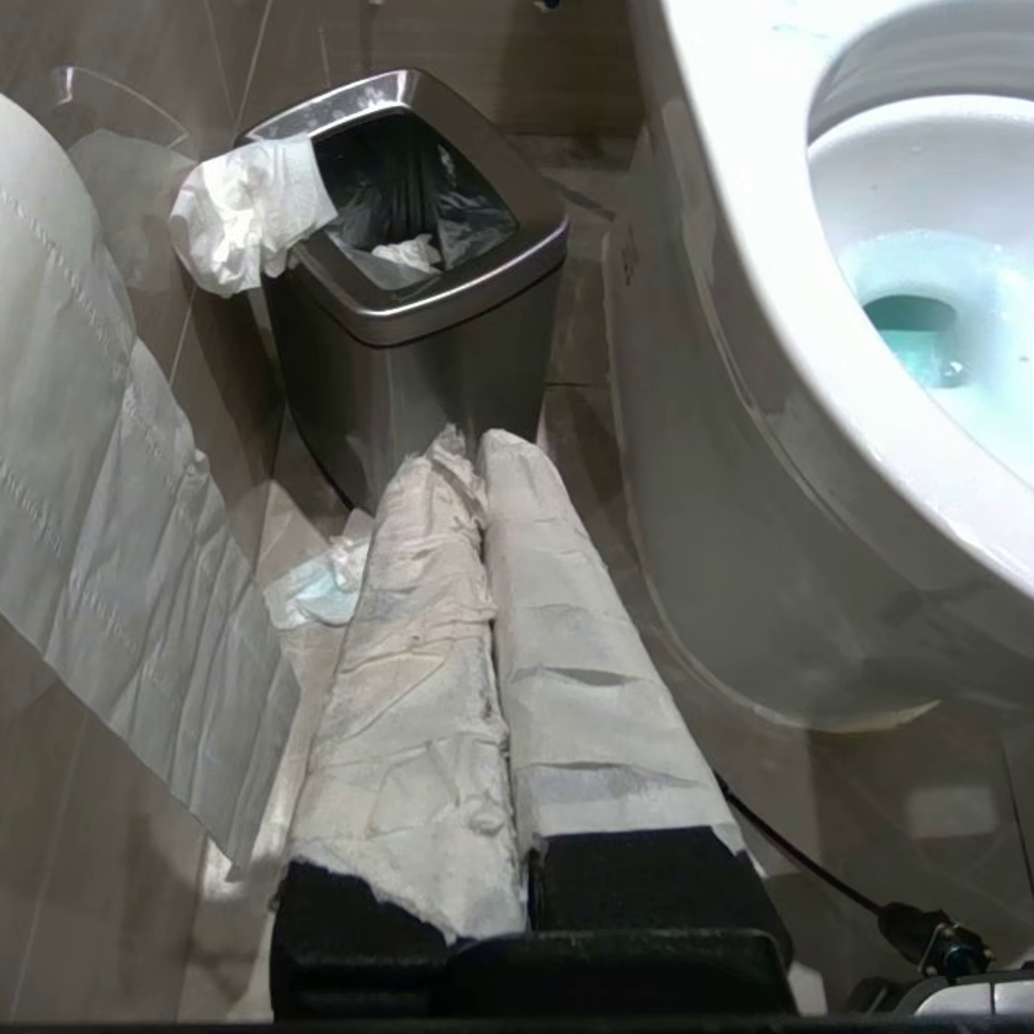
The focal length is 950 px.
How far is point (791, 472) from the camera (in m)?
0.442
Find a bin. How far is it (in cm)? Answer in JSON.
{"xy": [408, 344], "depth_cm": 63.6}
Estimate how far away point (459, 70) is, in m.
1.072
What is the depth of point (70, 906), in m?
0.499
